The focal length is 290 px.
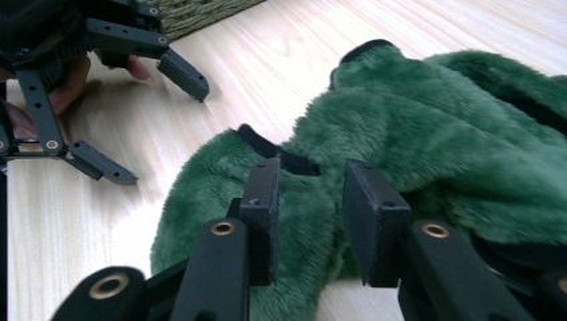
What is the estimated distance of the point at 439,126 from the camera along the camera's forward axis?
0.421ft

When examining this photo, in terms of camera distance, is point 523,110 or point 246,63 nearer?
point 523,110

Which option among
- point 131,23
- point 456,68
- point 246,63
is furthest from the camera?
point 246,63

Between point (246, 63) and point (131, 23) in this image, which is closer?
point (131, 23)

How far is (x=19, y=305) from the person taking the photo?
16.5 centimetres

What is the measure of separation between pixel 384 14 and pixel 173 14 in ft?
0.64

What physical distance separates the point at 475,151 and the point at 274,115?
13.2 cm

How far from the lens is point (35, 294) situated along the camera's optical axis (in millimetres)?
167

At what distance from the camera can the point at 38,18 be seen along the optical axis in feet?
0.55

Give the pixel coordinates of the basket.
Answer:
(201,10)

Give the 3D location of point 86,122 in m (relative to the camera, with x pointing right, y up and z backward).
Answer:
(-0.165, 0.032, -0.243)

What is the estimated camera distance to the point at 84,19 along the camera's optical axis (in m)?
0.19

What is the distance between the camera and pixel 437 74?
0.16 meters

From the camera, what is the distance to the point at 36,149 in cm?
16.7

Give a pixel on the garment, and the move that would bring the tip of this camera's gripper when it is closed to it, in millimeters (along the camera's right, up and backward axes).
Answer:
(428, 147), offset (55, 12, -15)

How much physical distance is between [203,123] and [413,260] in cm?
18.9

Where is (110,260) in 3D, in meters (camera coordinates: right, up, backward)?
(-0.103, -0.060, -0.173)

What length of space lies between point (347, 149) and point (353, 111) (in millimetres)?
19

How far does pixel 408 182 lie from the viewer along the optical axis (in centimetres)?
12.7
